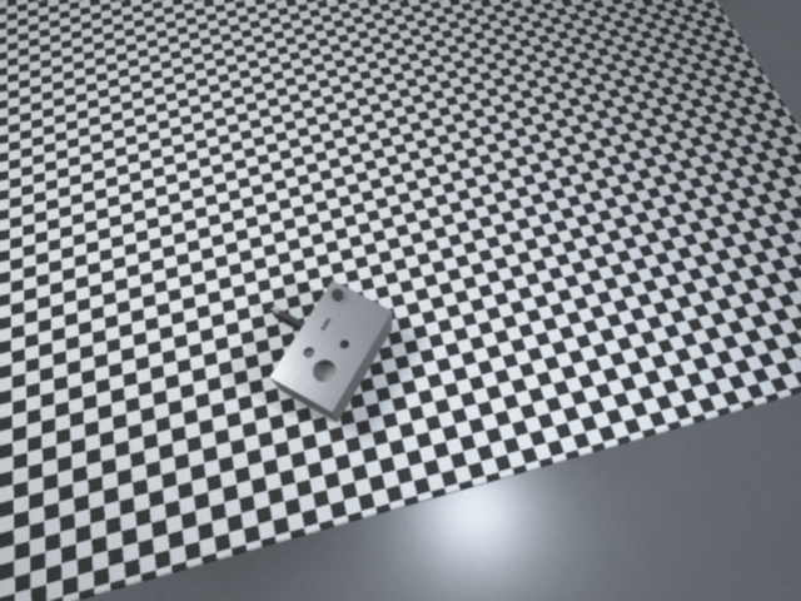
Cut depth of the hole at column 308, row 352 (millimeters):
12 mm
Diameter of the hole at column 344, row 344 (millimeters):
12 mm
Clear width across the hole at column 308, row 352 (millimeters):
14 mm
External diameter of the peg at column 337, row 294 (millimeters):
15 mm
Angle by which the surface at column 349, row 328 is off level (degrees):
0 deg
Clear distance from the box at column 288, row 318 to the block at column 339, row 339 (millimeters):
8 mm
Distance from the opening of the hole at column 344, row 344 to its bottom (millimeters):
15 mm
